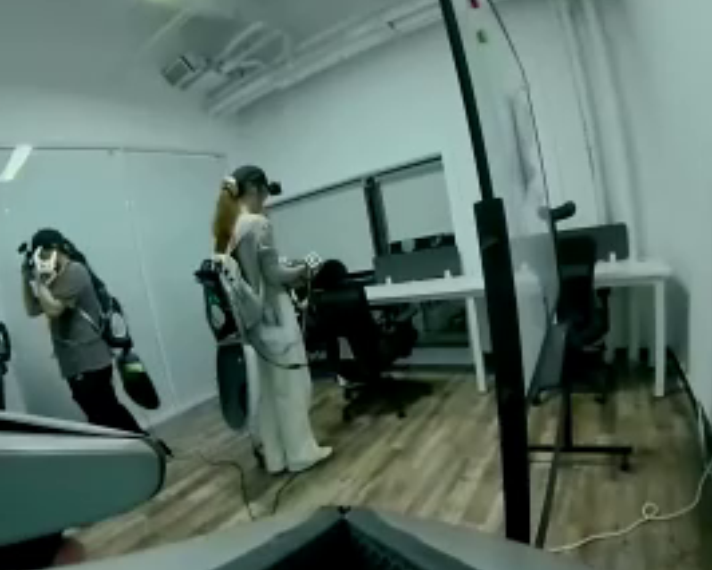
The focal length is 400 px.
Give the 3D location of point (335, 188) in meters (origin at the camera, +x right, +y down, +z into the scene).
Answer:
(-0.210, -1.029, 4.249)

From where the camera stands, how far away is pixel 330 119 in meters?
4.09

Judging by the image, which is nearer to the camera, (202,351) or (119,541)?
(119,541)

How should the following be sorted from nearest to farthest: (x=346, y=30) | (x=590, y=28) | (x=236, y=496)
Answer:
(x=236, y=496)
(x=590, y=28)
(x=346, y=30)

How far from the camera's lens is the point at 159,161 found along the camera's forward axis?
3810mm

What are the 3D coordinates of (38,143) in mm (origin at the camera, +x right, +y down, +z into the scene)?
(-2691, -1248, 2830)

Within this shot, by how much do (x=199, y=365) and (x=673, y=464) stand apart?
387.1cm

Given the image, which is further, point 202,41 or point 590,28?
point 202,41

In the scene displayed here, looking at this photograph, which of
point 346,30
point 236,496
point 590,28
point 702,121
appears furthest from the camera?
point 346,30

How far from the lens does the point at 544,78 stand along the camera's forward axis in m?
2.98

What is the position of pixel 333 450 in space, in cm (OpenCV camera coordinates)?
(-13.9, 103.7, 240.0)

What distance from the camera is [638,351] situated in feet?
9.06

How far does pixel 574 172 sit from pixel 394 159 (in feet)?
5.29

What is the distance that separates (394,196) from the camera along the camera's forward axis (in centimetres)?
394.3

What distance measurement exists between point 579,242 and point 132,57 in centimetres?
445.3

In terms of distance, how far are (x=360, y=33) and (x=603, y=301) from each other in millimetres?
3080

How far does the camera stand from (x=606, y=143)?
278.4 cm

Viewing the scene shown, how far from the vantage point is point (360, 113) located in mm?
3909

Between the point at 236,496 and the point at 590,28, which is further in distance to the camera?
the point at 590,28

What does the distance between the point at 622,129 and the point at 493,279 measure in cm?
306.0

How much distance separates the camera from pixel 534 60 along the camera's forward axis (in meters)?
2.99

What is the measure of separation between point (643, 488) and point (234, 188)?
90.50 inches

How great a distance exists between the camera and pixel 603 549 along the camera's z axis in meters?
1.18
